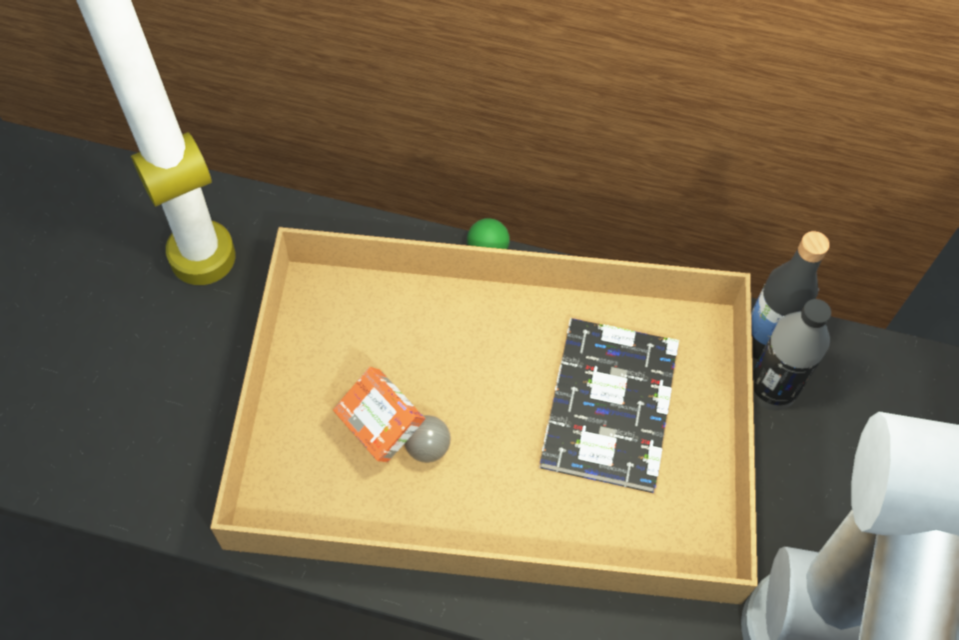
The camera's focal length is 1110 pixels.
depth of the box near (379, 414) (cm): 130
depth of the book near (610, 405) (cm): 137
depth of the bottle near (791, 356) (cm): 128
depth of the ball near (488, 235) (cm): 145
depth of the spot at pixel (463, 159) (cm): 198
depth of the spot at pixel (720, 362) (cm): 142
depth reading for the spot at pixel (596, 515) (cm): 132
